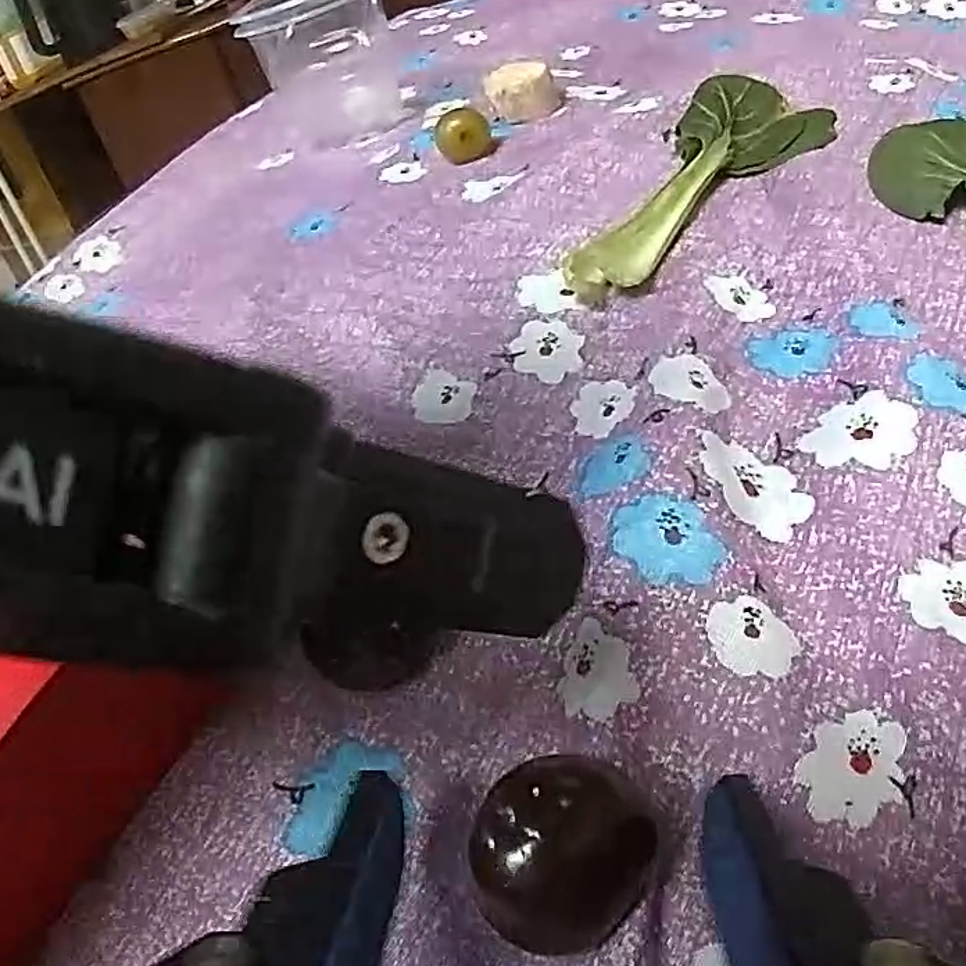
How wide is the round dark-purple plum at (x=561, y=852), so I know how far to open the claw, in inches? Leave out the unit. 1.0
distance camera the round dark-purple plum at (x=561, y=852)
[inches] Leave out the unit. 4.3
